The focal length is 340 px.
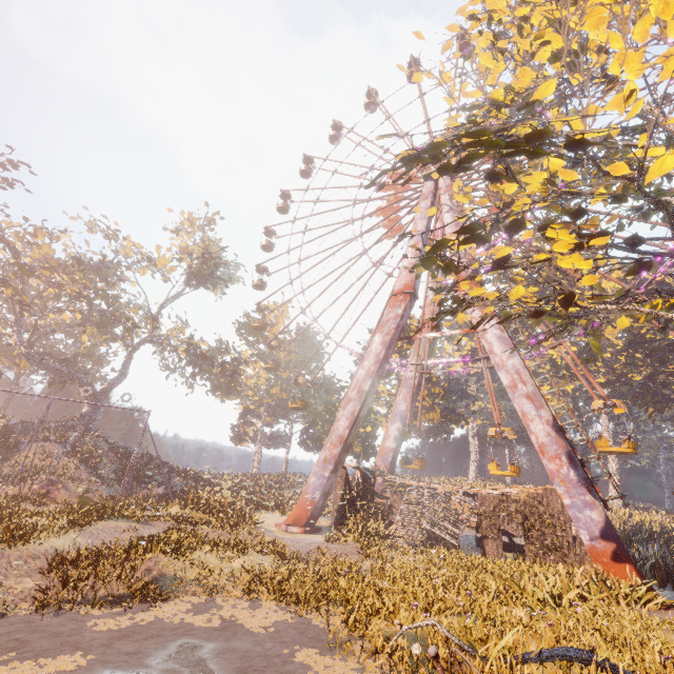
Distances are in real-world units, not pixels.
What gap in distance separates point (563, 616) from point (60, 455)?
33.6 m

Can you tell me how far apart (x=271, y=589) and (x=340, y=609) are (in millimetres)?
2066

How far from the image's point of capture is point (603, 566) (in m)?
12.6

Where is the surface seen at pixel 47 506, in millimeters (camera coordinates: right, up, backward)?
(-16191, -9467, -18875)

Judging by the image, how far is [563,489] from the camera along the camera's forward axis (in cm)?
1421

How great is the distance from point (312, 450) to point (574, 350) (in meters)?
40.4

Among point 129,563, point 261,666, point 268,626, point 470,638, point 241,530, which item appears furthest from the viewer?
point 241,530

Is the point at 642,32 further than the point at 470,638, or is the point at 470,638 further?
the point at 470,638

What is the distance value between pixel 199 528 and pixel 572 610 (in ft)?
47.7

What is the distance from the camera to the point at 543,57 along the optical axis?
9.62m

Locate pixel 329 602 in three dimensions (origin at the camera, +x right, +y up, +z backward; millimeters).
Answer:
(-225, -7570, -9594)

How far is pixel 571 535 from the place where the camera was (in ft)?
50.6

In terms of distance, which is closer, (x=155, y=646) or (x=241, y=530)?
(x=155, y=646)

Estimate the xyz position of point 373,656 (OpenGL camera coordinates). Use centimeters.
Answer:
(79, -696, -734)

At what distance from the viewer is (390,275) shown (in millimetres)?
30438

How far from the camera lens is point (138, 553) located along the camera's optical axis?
995 cm

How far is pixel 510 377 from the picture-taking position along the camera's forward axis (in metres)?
17.3

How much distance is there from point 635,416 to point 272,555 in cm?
6113

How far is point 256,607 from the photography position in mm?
9250

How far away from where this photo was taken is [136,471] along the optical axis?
31.8 metres

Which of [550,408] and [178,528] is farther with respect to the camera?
[550,408]

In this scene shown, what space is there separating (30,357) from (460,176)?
42466 millimetres

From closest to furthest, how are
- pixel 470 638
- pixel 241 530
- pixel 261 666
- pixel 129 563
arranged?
pixel 261 666, pixel 470 638, pixel 129 563, pixel 241 530
